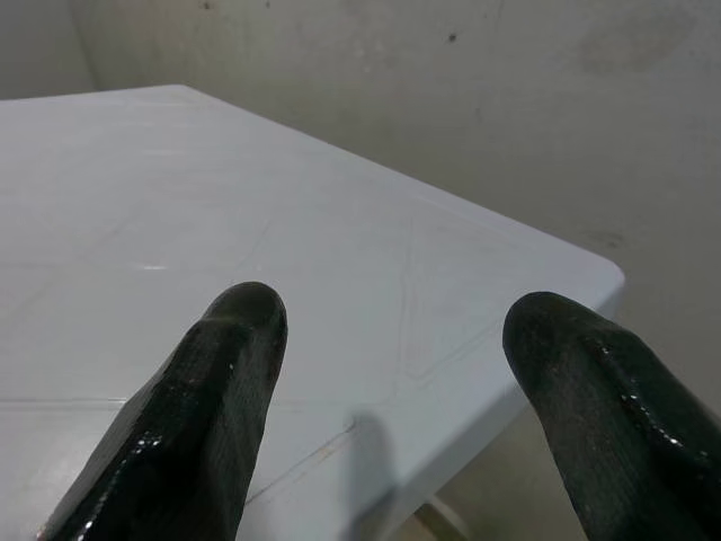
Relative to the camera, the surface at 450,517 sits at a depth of 33.9 inches.
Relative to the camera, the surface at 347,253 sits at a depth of 13.5 inches.
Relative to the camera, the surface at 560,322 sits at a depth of 3.4 inches.
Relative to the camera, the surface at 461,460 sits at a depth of 8.6 inches.
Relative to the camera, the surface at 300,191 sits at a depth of 17.1 inches.
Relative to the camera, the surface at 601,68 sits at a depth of 15.9 inches.
